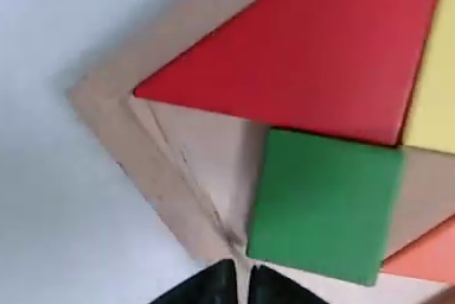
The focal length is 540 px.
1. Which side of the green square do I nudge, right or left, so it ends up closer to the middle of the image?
right
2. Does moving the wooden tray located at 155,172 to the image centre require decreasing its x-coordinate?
no
